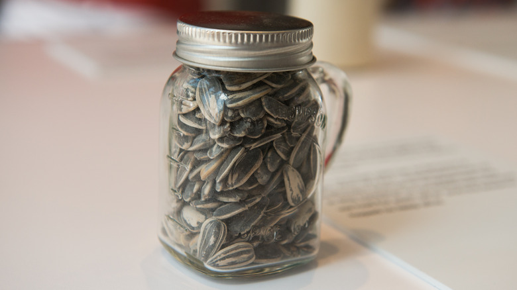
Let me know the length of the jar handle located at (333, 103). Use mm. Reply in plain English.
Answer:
Roughly 38 millimeters at its longest.
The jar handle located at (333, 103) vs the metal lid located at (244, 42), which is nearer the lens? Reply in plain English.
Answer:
Pretty sure it's the metal lid.
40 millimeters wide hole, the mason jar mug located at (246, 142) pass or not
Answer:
no
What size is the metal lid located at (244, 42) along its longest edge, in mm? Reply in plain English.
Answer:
Roughly 41 millimeters at its longest.
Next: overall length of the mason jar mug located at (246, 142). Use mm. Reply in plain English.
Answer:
About 84 millimeters, I think.
